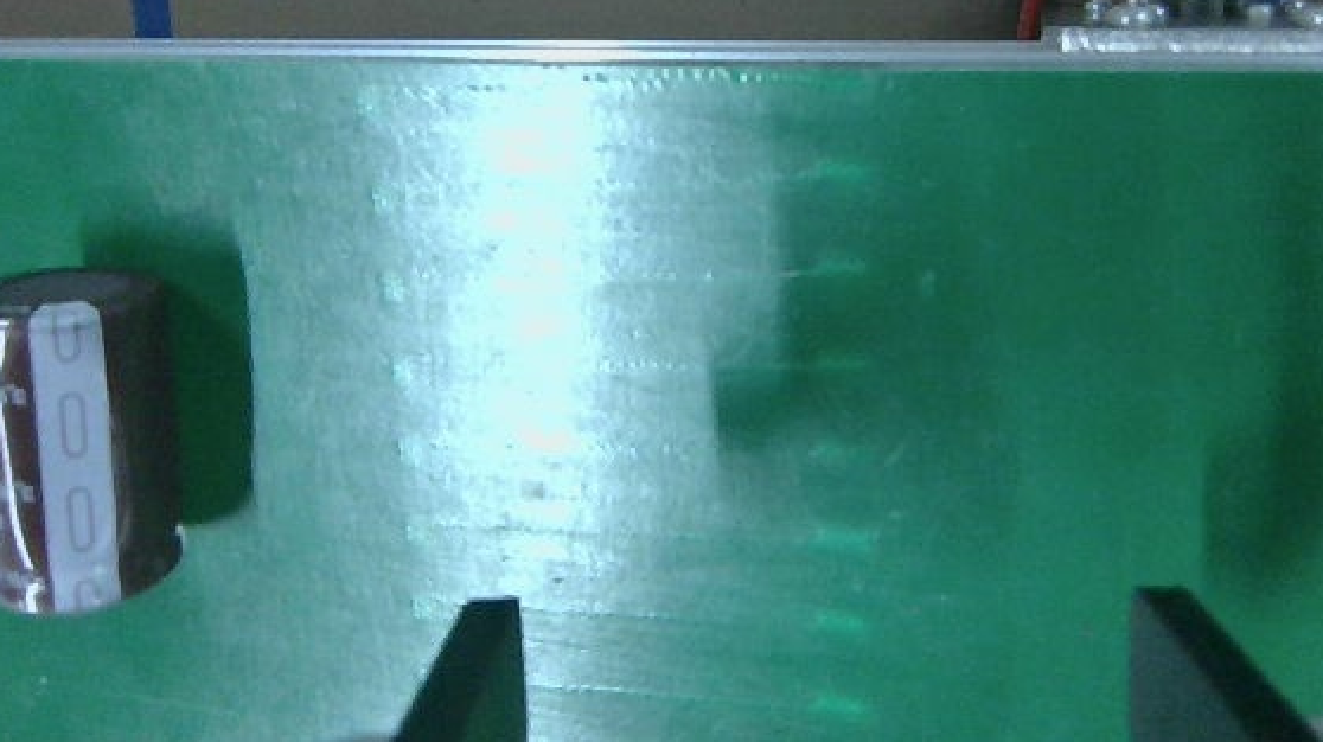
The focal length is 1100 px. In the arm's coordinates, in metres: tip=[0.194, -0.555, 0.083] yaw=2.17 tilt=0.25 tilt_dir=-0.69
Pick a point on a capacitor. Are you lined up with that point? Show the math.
Capacitor: at (77, 427)
Going straight down, the gripper lands at: (841, 562)
Gap right in the picture ≈ -0.125 m
Gap up in the picture ≈ 0.022 m
Picture right, in the arm's axes = (cos(yaw), sin(yaw)) = (cos(2.17), sin(2.17)) = (-0.564, 0.826)
Picture up, in the arm's axes = (-sin(yaw), cos(yaw)) = (-0.826, -0.564)
Move = gap right × picture right + gap up × picture up = -0.125 × (-0.564, 0.826) + 0.022 × (-0.826, -0.564) = (0.052, -0.116) m
Target = tip + move = (0.194, -0.555) + (0.052, -0.116) = (0.246, -0.671) m
Length of the move = √(0.052² + (-0.116)²) = 0.127 m
Lined up (within 0.02 m)? 0.127 ≥ 0.02, so no
